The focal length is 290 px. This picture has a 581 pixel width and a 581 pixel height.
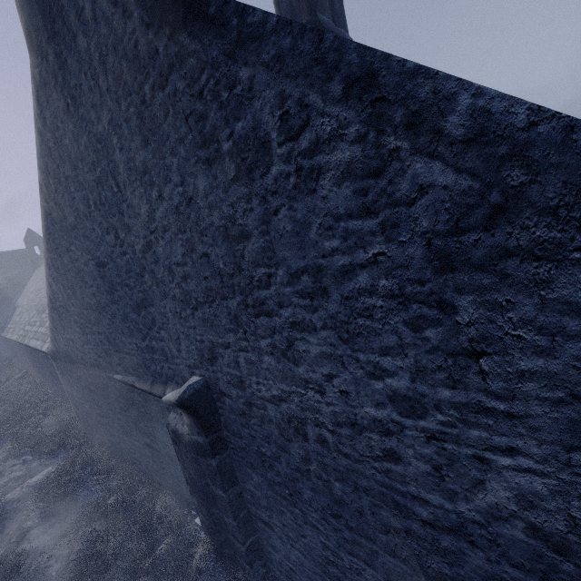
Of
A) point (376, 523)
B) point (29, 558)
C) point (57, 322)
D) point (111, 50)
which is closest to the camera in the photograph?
point (376, 523)

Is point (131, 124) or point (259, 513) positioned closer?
point (131, 124)

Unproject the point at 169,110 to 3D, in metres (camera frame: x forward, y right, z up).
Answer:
(2.56, -1.07, 1.59)

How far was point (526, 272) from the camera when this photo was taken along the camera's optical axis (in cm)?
122

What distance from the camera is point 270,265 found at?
7.40 ft

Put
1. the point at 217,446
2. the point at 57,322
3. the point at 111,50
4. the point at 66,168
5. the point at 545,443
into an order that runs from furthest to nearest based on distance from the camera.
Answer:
the point at 57,322 → the point at 66,168 → the point at 217,446 → the point at 111,50 → the point at 545,443

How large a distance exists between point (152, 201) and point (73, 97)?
6.97ft

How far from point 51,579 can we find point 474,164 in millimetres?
8372

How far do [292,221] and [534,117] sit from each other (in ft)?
4.20

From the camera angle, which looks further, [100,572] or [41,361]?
[41,361]

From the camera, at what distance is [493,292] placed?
4.33ft

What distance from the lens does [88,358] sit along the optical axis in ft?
22.1

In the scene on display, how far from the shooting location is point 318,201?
5.91ft

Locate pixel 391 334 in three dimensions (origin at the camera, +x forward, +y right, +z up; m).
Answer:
(1.73, 0.60, -0.26)

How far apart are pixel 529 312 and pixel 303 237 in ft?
4.15

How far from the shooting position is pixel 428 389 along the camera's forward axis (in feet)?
5.48

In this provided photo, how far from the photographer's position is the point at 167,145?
2736mm

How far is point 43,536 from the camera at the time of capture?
19.9ft

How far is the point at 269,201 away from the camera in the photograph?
208 cm

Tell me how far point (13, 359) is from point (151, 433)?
27474 mm

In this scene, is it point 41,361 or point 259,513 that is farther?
point 41,361

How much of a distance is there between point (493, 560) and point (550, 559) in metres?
0.34

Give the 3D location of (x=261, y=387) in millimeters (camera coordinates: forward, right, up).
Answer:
(2854, -281, -950)
